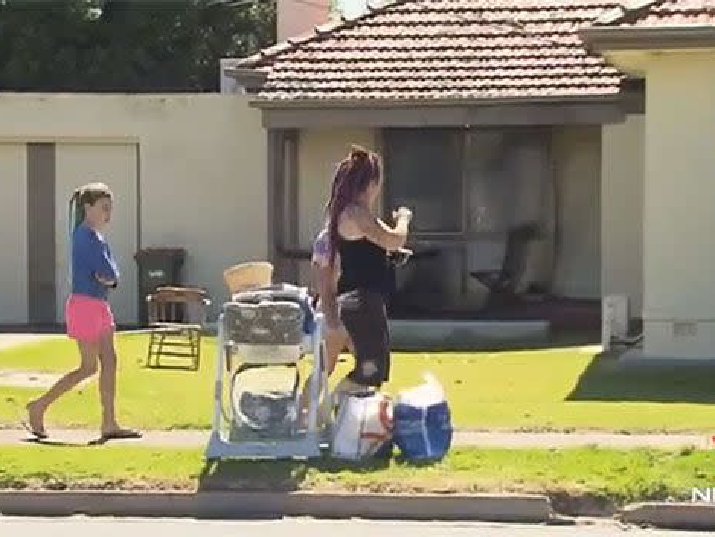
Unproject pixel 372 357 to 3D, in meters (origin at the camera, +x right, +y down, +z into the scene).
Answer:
(0.10, 0.56, 10.74)

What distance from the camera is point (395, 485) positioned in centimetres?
971

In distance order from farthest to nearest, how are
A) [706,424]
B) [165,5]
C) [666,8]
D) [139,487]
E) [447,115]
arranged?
[165,5]
[447,115]
[666,8]
[706,424]
[139,487]

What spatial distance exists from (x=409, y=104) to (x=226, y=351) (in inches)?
395

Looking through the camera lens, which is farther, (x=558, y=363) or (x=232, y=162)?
(x=232, y=162)

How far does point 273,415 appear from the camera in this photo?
1053 centimetres

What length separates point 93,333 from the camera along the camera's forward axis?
450 inches

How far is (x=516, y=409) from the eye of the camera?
12.8 metres

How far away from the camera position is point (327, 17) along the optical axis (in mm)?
27262

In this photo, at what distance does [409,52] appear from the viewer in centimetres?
2143

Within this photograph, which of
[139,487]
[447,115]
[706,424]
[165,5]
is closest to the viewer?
[139,487]

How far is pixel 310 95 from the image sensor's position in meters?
20.5

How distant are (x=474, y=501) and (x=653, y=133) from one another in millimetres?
6727

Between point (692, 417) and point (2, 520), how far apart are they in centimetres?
509

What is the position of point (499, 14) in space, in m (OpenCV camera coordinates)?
(1.84, -3.29, 22.24)

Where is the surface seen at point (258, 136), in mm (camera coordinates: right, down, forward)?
(-1272, -1693, 21930)

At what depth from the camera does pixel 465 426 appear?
11.9 metres

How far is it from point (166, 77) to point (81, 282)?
2946cm

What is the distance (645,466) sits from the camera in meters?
10.1

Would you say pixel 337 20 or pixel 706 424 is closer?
pixel 706 424

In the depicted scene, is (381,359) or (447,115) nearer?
(381,359)

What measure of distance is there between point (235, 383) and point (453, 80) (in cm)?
1050

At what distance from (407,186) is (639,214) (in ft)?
9.34
